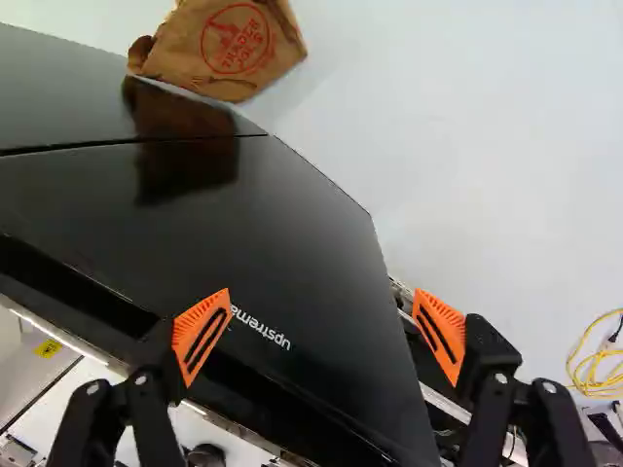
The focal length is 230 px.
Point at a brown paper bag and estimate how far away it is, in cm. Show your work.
Pixel: (234, 44)
Opposite edges: (129, 51), (306, 51)
Size in pixels = 306 - 129 = 177 px
True size ≈ 45.2 cm
Depth = focal length · true size / size in pixels = 230 · 45.2 / 177 = 58.7 cm
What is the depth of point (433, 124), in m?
0.780
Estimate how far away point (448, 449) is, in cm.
61.4
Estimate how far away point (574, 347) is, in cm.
108.1
